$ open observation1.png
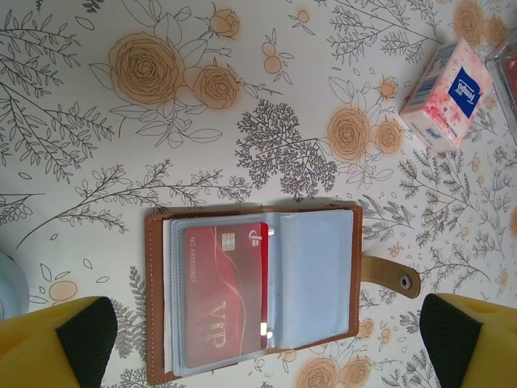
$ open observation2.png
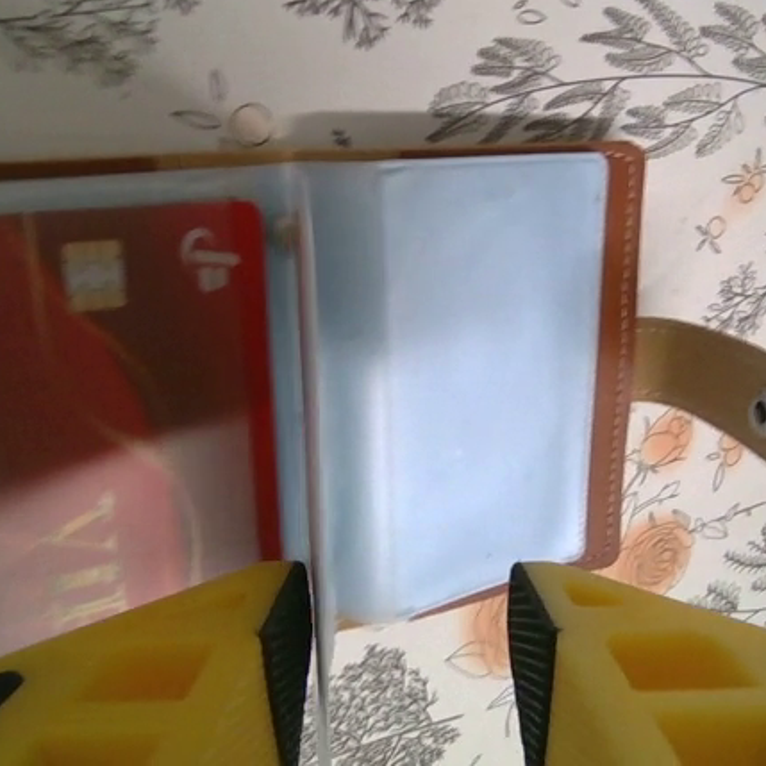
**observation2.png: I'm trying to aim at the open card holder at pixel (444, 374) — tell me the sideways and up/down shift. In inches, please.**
0.3 right and 0.2 up

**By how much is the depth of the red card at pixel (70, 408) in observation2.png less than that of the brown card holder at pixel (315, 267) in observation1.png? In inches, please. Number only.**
4.3

